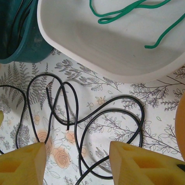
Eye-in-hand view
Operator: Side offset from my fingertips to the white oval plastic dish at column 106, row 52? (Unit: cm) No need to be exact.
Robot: It's 4 cm to the right.
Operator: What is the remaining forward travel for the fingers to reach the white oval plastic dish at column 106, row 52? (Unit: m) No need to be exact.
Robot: Approx. 0.12 m.
